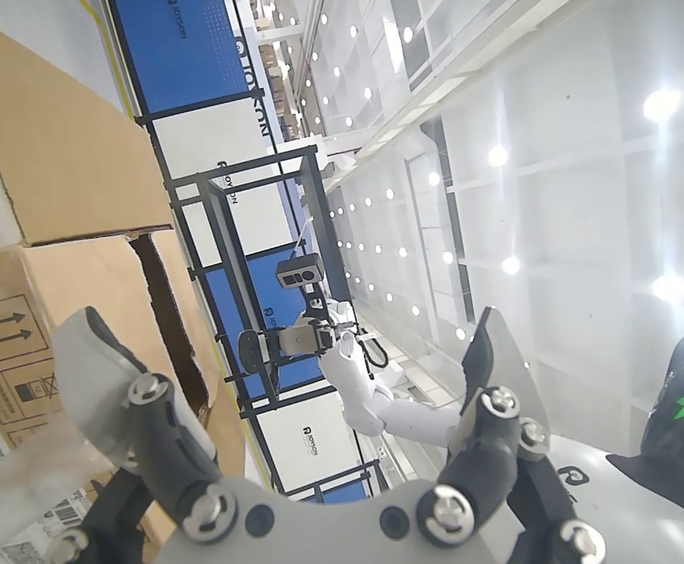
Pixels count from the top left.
[INFO] camera depth of pixel [45, 146]: 0.2 metres.
[INFO] measured depth of pixel [282, 443]: 3.3 metres.
[INFO] pixel [486, 190] vs pixel [276, 442] farther: Pixel [486, 190].
[INFO] closer to viewer pixel [368, 301] vs pixel [651, 226]: Pixel [651, 226].
[INFO] pixel [563, 322] distance from viewpoint: 5.0 metres.
[INFO] point-to-point distance pixel [282, 443]–pixel [45, 146]: 3.7 metres.
